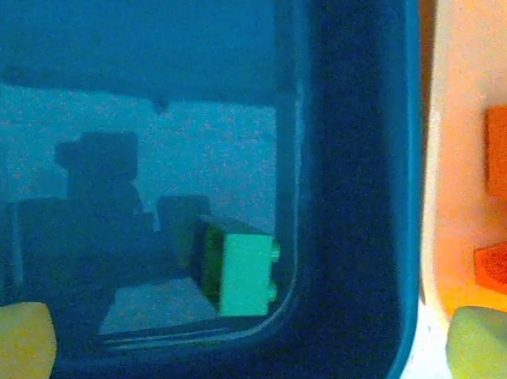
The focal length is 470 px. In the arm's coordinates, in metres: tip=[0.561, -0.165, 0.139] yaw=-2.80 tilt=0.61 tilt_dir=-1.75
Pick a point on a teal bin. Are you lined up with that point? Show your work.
Teal bin: at (142, 80)
Spot straight below the gripper: (163, 248)
Gap right in the picture ≈ -0.011 m
Gap up in the picture ≈ 0.072 m
Picture right, in the arm's axes = (cos(yaw), sin(yaw)) = (cos(-2.80), sin(-2.80)) = (-0.942, -0.335)
Picture up, in the arm's axes = (-sin(yaw), cos(yaw)) = (0.335, -0.942)
Move = gap right × picture right + gap up × picture up = -0.011 × (-0.942, -0.335) + 0.072 × (0.335, -0.942) = (0.034, -0.064) m
New position = tip + move = (0.561, -0.165) + (0.034, -0.064) = (0.595, -0.229) m
Distance to move = √(0.034² + (-0.064)²) = 0.072 m
Lined up (within 0.02 m)? 0.072 ≥ 0.02, so no
